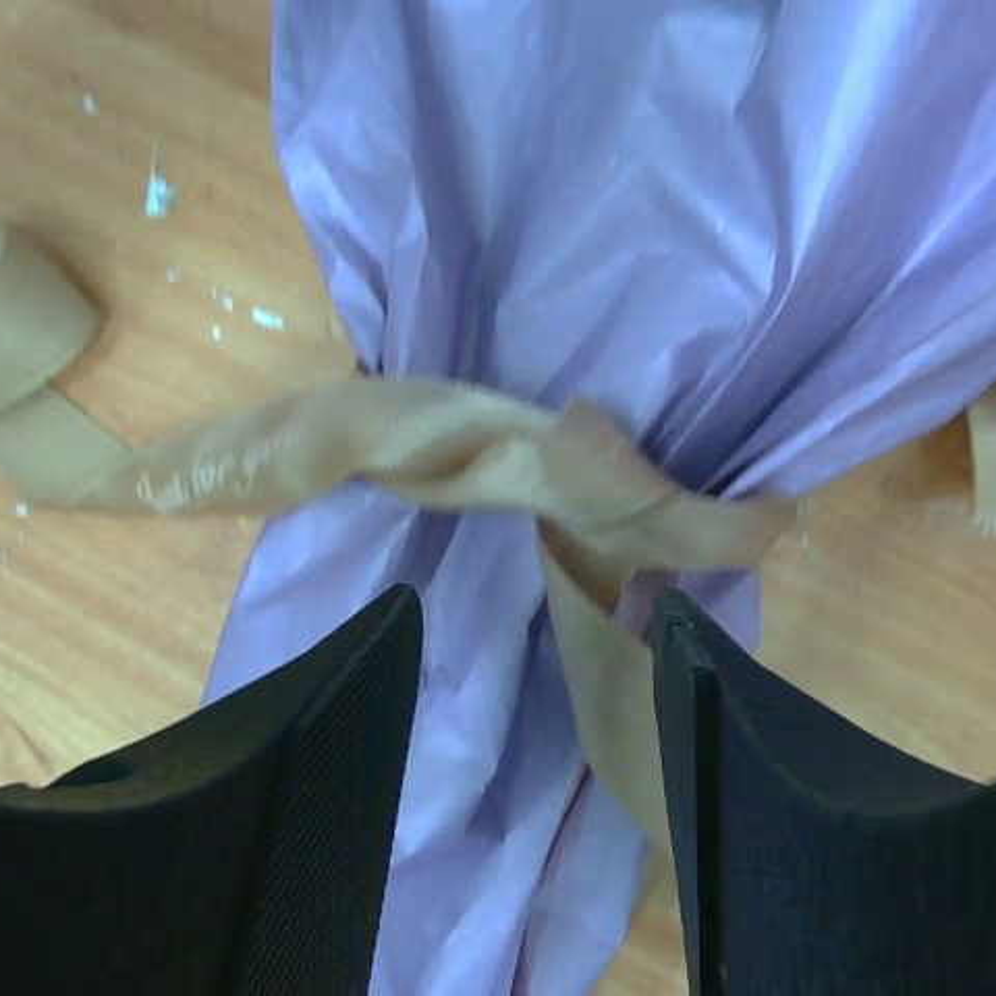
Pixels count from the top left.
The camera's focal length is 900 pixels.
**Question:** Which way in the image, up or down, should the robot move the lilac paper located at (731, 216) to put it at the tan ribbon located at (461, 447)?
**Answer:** down

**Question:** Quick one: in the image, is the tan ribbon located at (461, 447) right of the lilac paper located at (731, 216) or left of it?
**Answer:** left

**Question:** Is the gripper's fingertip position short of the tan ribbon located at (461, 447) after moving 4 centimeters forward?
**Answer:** no

